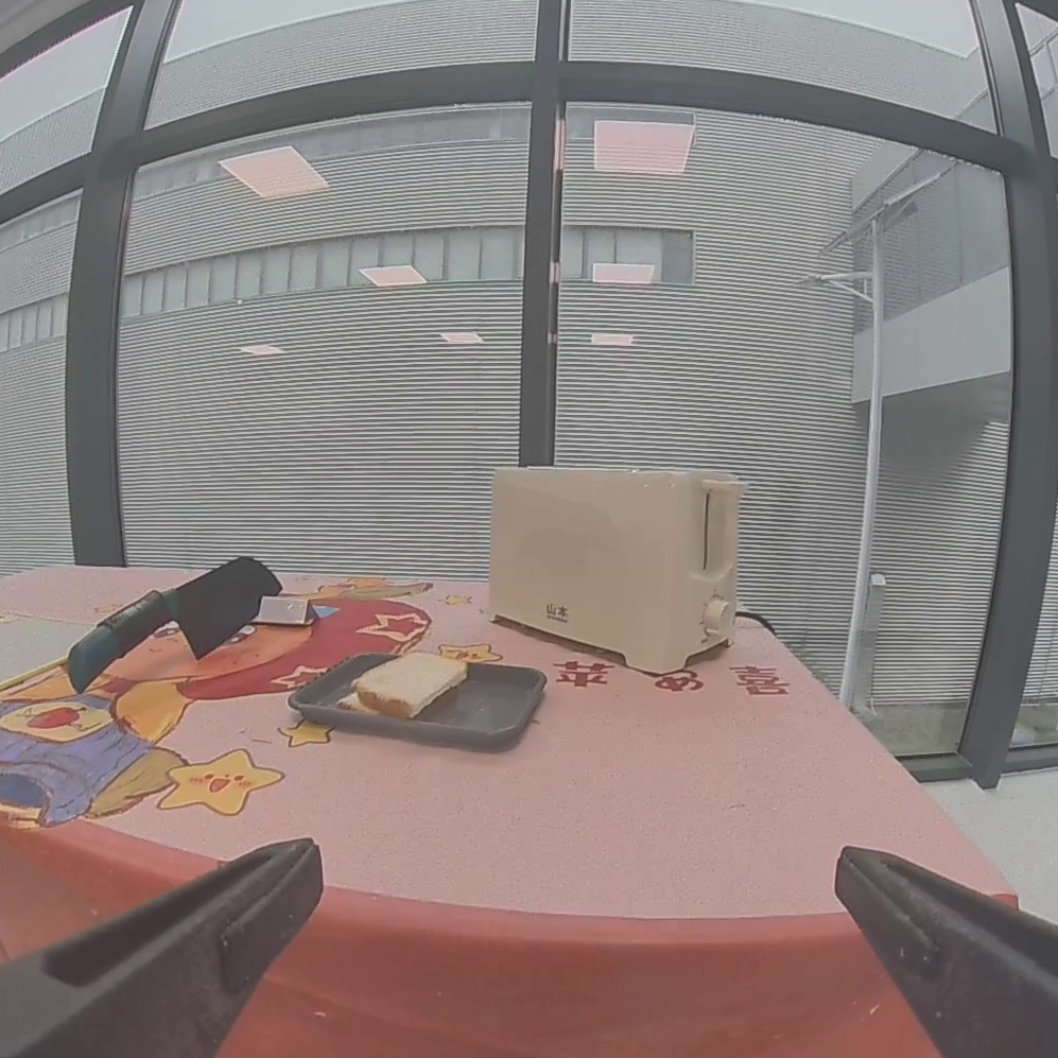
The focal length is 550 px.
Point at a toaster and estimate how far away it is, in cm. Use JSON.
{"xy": [622, 562], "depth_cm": 45.2}
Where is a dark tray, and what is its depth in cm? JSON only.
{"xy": [488, 710], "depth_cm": 36.3}
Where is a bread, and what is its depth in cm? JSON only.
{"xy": [410, 681], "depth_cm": 35.0}
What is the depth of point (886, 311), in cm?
131.3
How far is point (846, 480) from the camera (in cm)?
142.7
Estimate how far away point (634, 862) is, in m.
0.23
